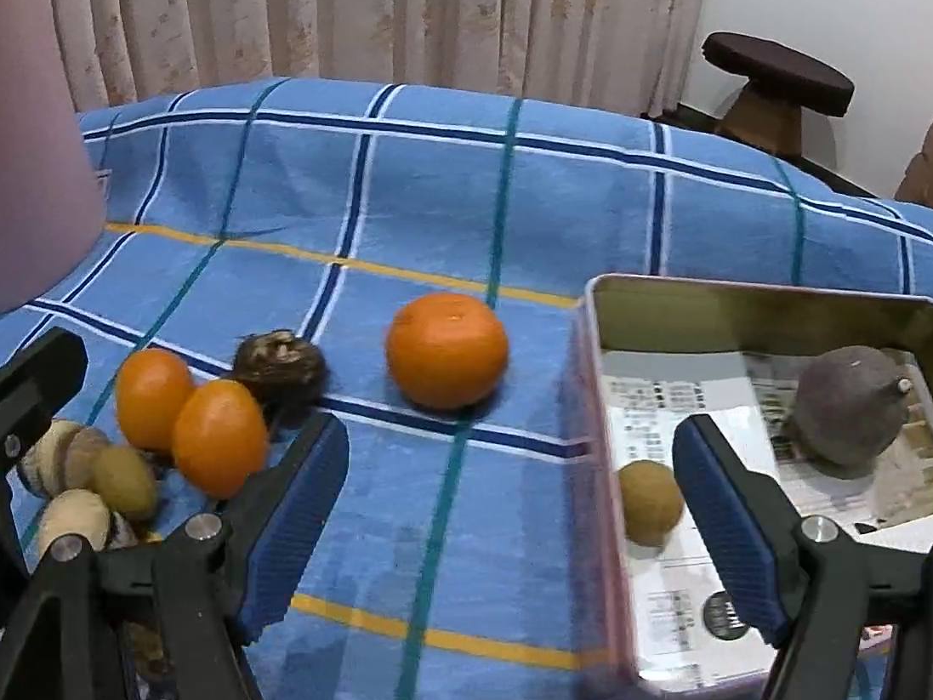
<question>Pick the purple fruit @ (851, 406) as your reference: is the lone orange @ (447, 350) to the left or to the right in the frame?
[A] right
[B] left</question>
<answer>[B]</answer>
<question>Which way, right or left, should the small brown fruit @ (651, 499) be shifted to be centred horizontally in the image?
[A] left
[B] right</question>
<answer>[A]</answer>
<question>Can you tell me if the lone orange @ (447, 350) is too wide for a gripper that opens to 10 centimeters?
[A] Yes
[B] No</question>
<answer>[B]</answer>
<question>To reach the small brown fruit @ (651, 499) in this image, which way should the lone orange @ (447, 350) go vertically?
[A] up
[B] down</question>
<answer>[B]</answer>
